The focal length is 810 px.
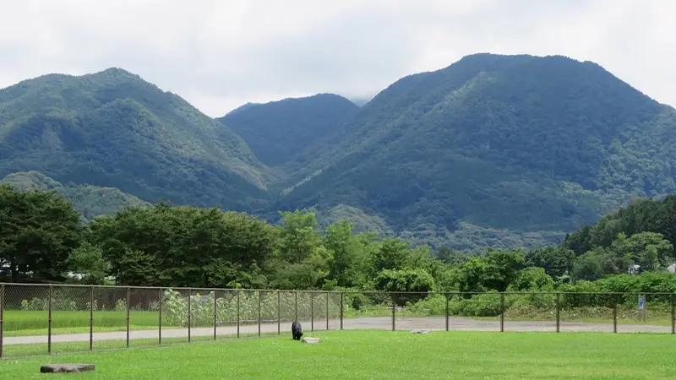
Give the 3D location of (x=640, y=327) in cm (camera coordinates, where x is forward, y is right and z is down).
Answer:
(4816, 1802, 819)

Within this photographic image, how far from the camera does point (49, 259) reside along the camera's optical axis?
7450 centimetres

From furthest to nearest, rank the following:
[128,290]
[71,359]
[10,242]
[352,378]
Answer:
[10,242] > [128,290] > [71,359] > [352,378]

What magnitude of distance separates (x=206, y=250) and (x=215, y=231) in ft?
6.89

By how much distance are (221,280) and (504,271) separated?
25845mm

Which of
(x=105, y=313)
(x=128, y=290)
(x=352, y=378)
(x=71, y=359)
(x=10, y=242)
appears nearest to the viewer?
(x=352, y=378)

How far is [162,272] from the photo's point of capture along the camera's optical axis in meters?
73.6

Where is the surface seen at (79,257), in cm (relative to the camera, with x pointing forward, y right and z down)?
(7244, -2324, 610)

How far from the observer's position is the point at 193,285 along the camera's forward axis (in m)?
75.0

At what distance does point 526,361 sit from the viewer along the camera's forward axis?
2534cm

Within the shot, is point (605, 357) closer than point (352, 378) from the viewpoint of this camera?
No

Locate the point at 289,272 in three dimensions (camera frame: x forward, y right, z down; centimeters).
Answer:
(7994, -481, 816)

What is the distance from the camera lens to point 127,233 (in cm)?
7781

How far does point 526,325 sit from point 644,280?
13.6 meters

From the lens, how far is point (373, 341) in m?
35.1

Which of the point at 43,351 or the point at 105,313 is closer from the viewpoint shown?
the point at 43,351

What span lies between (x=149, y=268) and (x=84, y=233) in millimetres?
11034

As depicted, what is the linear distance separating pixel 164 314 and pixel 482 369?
884 inches

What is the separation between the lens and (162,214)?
7962 centimetres

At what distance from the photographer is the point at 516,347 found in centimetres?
3178

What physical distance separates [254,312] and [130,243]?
30385 mm

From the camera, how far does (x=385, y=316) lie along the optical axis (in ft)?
218

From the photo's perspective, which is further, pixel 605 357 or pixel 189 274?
pixel 189 274
